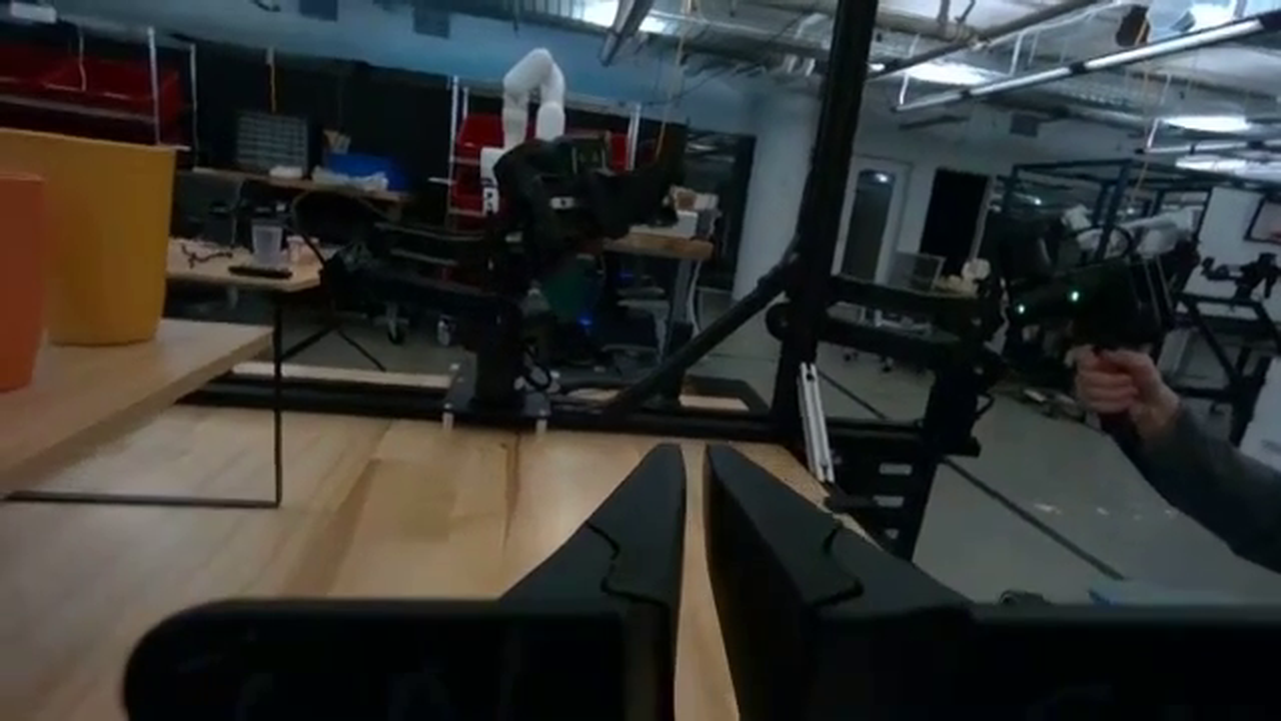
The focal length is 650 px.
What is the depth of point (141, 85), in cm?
374.3
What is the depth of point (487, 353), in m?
0.75
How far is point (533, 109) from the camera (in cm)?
237.0
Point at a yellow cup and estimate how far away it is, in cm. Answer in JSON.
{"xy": [109, 179], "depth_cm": 37.5}
